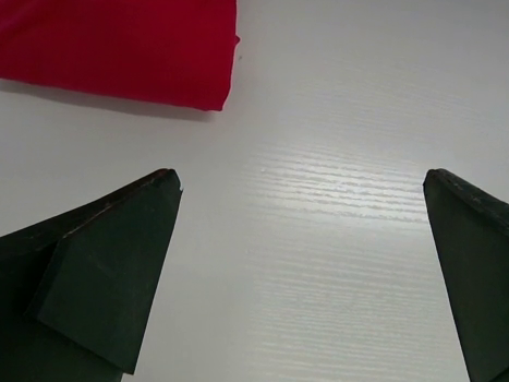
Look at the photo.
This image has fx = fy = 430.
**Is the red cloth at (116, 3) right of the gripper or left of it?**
It's left for the red cloth at (116, 3).

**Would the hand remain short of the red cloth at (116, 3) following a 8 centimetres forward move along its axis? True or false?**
true

